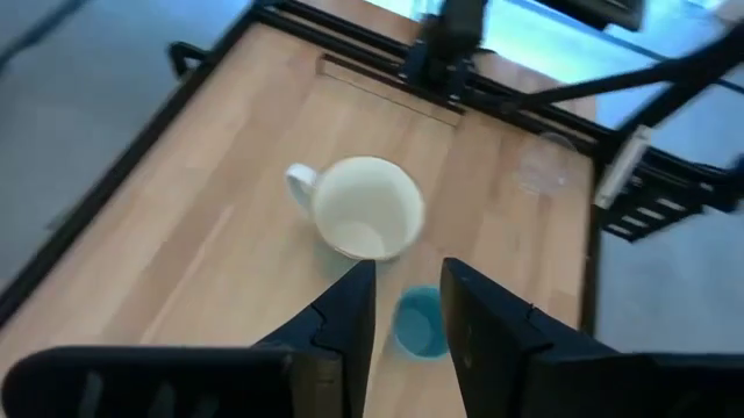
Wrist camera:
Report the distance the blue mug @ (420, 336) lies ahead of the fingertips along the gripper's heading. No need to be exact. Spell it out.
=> Twenty-nine centimetres
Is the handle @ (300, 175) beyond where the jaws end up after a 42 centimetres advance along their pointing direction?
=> Nope
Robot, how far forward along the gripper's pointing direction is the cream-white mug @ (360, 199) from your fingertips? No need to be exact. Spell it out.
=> Twenty centimetres
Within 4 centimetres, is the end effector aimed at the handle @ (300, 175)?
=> Nope
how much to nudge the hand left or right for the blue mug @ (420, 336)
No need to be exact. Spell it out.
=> Four centimetres to the right
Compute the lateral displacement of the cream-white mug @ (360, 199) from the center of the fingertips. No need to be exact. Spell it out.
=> Two centimetres to the left
